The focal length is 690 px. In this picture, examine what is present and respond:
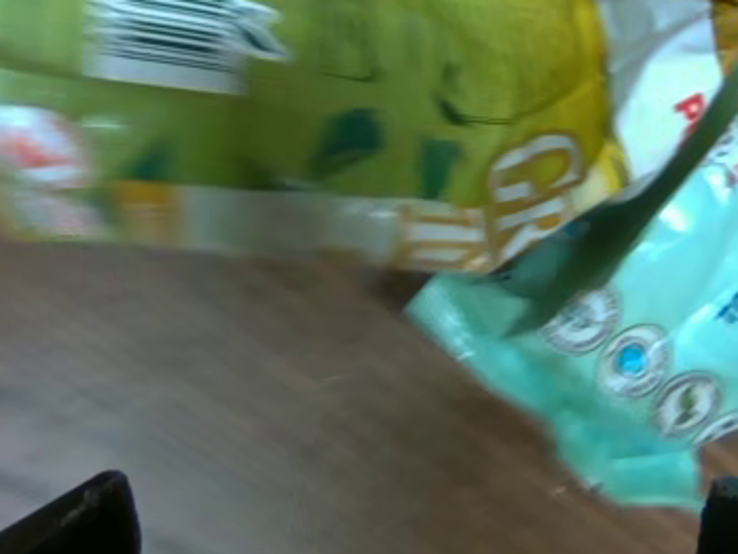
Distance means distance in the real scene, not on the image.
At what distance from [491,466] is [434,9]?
0.341 ft

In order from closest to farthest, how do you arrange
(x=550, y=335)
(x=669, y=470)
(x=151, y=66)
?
(x=151, y=66) < (x=550, y=335) < (x=669, y=470)

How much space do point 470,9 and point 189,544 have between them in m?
0.132

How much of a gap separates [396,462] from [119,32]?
0.359ft

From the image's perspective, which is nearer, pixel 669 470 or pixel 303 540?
pixel 669 470

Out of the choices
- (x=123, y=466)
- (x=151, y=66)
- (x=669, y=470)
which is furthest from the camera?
(x=123, y=466)

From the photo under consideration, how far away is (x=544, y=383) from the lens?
12.3 cm

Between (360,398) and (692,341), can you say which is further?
(360,398)

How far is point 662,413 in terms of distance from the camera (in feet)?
0.410

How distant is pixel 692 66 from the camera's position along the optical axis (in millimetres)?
99

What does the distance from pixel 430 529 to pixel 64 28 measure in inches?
5.10

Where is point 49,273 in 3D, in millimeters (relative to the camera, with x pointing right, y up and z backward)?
(-69, 1, -152)

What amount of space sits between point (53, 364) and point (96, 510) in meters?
0.078

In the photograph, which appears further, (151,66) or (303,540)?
(303,540)

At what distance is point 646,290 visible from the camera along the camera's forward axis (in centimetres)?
11.5

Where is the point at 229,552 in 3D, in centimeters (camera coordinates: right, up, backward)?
(-3.2, -6.4, -16.4)

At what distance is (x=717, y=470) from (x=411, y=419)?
77 mm

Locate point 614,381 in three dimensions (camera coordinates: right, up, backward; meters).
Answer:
(0.044, -0.019, -0.121)

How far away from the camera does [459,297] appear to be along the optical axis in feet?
0.408

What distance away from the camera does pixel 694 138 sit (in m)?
0.114

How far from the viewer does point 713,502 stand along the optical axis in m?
0.089

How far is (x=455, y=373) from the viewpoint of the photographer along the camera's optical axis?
0.158 meters

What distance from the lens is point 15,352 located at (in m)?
0.155
